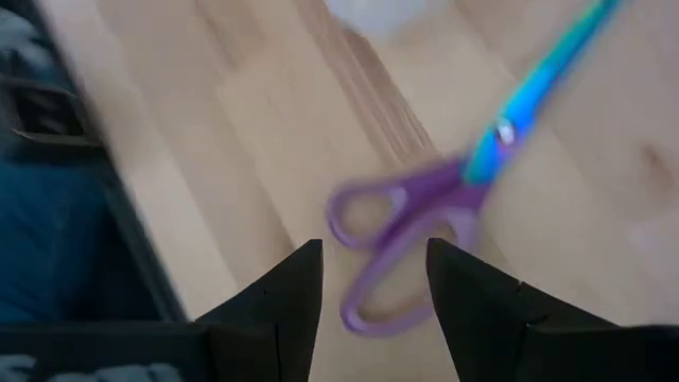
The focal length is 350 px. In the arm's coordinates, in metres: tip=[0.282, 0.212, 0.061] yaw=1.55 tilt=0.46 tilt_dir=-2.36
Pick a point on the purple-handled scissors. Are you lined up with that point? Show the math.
Purple-handled scissors: at (425, 229)
Spot straight below the gripper: (407, 223)
Offset right in the image ≈ 0.009 m
Offset up in the image ≈ -0.003 m
Image right, in the arm's axes = (cos(yaw), sin(yaw)) = (cos(1.55), sin(1.55)) = (0.021, 1.000)
Image up, in the arm's axes = (-sin(yaw), cos(yaw)) = (-1.000, 0.021)
Move = offset right · image right + offset up · image up = 0.009 · (0.021, 1.000) + (-0.003) · (-1.000, 0.021) = (0.003, 0.009) m
Goal = tip + move = (0.282, 0.212) + (0.003, 0.009) = (0.285, 0.221) m
Distance to move = √(0.003² + 0.009²) = 0.009 m
Lined up (within 0.02 m)? 0.009 < 0.02, so yes
